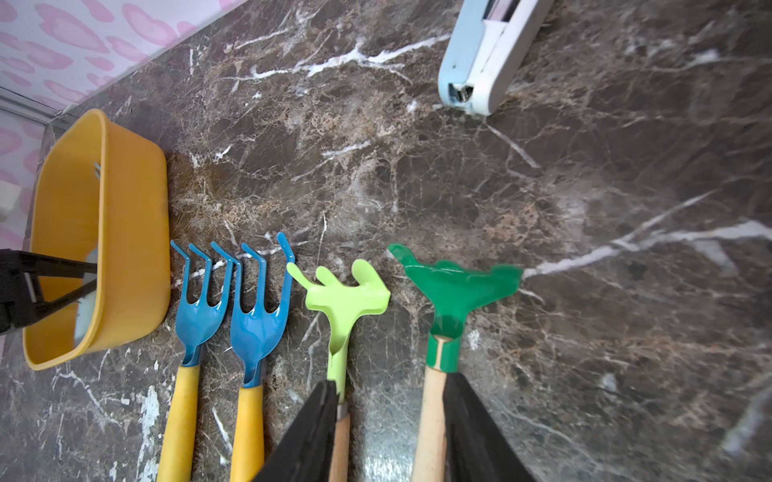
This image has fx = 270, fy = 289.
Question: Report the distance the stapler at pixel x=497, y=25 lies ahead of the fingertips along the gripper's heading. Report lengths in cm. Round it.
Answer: 14

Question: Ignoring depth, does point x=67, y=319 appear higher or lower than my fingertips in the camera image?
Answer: higher

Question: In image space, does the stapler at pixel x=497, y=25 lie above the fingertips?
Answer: yes

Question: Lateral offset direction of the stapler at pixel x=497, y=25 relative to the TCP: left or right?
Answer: right

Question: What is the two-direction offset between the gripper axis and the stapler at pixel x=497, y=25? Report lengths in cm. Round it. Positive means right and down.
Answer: 6, -12

